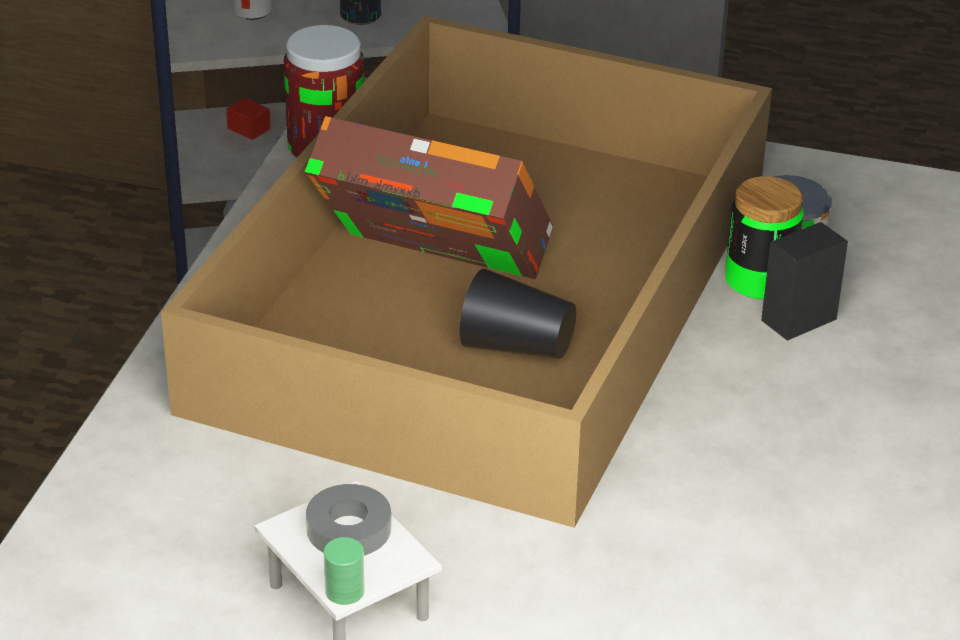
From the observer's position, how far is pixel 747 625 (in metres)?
1.755

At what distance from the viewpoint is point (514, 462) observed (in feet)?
6.006

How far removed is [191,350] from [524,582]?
1.228 ft

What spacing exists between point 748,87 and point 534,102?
0.248 m

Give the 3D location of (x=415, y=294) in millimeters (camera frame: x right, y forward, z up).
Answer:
(-65, 2117, 26)

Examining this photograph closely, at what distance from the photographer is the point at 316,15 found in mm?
3389

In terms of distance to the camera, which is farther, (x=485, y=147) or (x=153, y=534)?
(x=485, y=147)

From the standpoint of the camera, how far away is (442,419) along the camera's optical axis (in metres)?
1.834

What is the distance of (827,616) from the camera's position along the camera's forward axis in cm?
176.4

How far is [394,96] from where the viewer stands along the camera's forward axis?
228.0 centimetres

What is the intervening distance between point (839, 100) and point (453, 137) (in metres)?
1.989

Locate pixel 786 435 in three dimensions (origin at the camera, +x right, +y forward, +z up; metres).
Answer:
(0.284, 1.953, -0.107)

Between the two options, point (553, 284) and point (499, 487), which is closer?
point (499, 487)

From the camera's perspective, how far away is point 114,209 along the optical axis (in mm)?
3838

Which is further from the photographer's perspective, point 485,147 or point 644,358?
point 485,147

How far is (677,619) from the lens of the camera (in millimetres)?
1759

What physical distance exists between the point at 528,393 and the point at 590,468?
0.534 feet
